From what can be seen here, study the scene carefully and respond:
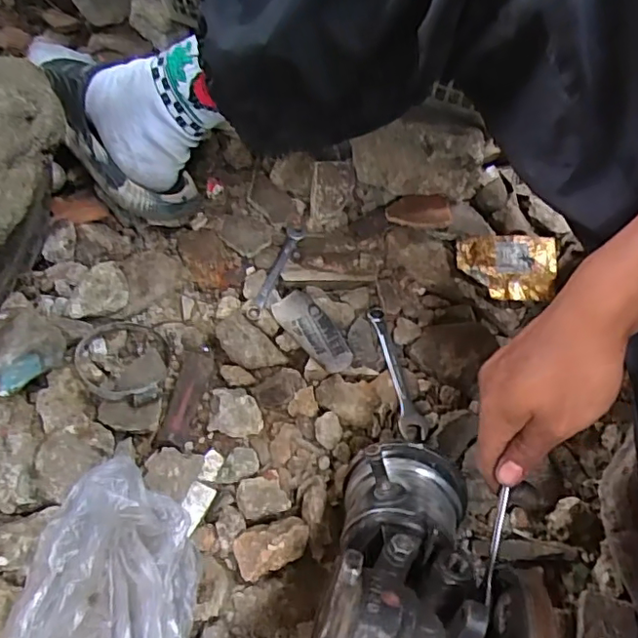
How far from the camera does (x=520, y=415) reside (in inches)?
13.77

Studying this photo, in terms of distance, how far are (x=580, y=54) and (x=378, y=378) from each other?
31.0 centimetres

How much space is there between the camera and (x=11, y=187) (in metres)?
0.407

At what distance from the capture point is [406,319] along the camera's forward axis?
57.9cm

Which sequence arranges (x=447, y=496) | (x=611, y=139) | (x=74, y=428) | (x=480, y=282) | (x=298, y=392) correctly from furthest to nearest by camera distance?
(x=480, y=282) → (x=298, y=392) → (x=74, y=428) → (x=447, y=496) → (x=611, y=139)

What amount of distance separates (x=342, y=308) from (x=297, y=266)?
0.075 metres

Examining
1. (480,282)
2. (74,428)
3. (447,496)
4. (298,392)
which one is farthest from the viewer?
(480,282)

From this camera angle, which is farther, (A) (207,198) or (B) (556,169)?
(A) (207,198)

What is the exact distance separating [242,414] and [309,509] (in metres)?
0.108

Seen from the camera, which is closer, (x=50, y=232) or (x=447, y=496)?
(x=447, y=496)

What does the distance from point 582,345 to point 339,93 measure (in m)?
0.283

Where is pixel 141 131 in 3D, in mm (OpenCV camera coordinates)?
(-166, -176, 533)

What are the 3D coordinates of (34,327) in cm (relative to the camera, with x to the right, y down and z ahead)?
(-25.6, 0.7, 51.2)

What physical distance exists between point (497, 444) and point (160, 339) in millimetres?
327

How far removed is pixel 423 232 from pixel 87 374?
370mm

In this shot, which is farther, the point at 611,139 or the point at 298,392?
the point at 298,392

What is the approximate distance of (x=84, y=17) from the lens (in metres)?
0.690

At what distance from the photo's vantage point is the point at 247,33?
17.35 inches

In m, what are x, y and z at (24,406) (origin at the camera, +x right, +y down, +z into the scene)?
(-0.247, 0.073, 0.476)

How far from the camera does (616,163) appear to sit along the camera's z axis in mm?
356

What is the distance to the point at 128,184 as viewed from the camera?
0.545 metres

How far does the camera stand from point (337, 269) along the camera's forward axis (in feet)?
1.995

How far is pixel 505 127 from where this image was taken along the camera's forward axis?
0.401 meters
